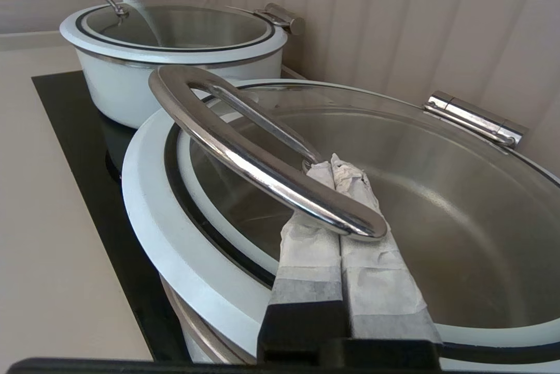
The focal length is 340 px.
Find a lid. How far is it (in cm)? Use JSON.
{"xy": [167, 32], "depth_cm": 61.0}
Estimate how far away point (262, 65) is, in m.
0.492
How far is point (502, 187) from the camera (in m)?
0.294
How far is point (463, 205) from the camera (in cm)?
32.1
